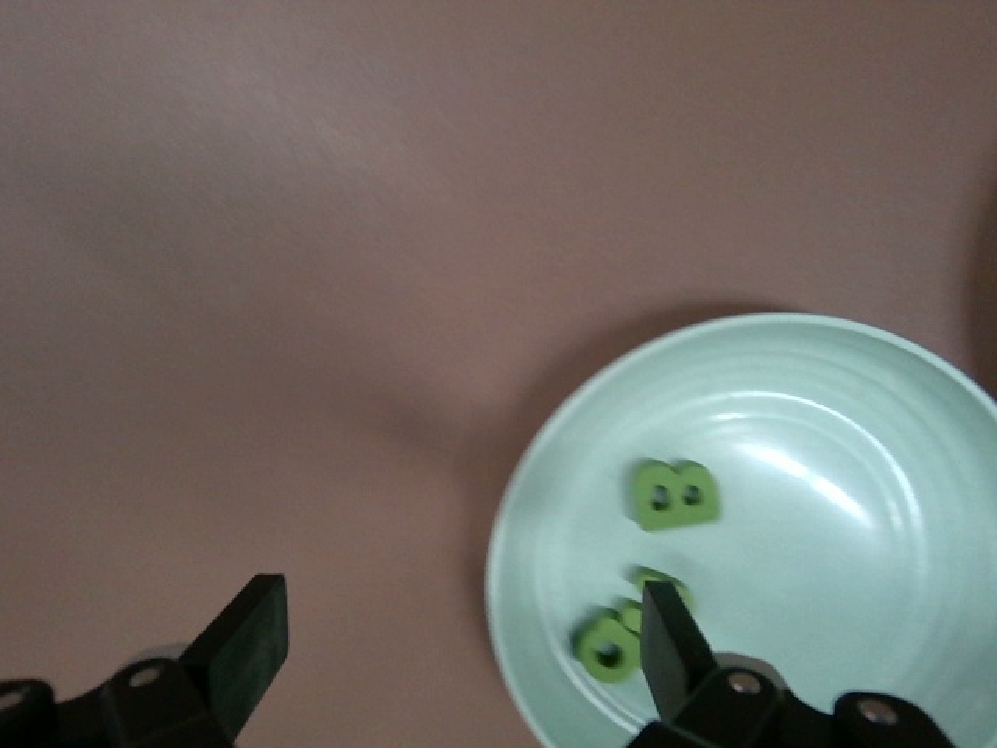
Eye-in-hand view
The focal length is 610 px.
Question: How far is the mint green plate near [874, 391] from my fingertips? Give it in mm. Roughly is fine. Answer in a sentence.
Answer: Distance from the claw tips to the mint green plate near [874, 391] is estimated at 161 mm.

